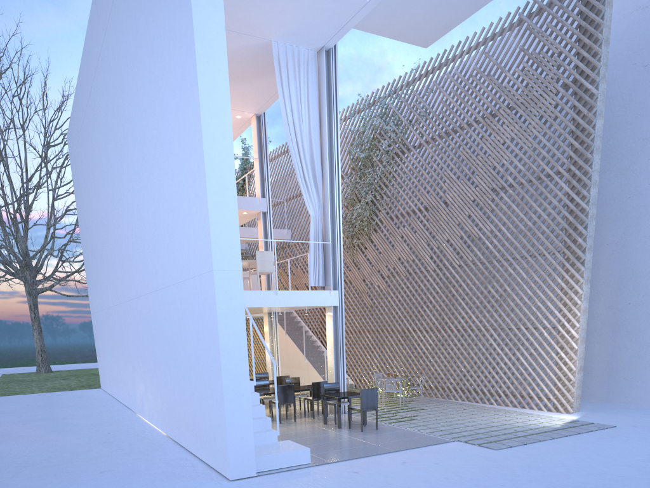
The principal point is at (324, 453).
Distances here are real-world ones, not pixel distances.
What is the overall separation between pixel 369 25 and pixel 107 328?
17.3ft

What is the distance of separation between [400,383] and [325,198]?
2.30 metres

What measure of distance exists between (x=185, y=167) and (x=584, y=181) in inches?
154

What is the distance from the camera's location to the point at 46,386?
1101 cm

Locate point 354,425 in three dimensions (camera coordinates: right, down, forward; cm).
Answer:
(31, -30, 542)

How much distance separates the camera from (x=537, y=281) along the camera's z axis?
18.7 ft

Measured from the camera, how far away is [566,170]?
5306 mm

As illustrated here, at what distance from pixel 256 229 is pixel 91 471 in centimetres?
656

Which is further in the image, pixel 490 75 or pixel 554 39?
pixel 490 75

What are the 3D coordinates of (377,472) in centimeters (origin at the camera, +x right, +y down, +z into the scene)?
(37, 13, 371)

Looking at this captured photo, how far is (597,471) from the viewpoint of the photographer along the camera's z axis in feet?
11.7

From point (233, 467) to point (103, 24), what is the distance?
479 centimetres

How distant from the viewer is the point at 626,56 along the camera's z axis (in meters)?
5.57

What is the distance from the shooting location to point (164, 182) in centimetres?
398

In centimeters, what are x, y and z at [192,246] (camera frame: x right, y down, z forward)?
(-92, -144, 361)

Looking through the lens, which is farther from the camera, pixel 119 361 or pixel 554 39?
pixel 119 361

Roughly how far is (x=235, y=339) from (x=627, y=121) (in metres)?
5.28

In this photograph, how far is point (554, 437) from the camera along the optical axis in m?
4.55

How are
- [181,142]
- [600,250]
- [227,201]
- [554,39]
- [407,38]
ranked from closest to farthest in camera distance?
[227,201], [181,142], [554,39], [407,38], [600,250]

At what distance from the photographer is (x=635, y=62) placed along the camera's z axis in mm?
5500

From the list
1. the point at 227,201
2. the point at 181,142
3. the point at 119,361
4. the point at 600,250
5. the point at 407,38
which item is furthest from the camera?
the point at 119,361

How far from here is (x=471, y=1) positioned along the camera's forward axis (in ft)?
16.3

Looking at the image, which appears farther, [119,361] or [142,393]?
[119,361]
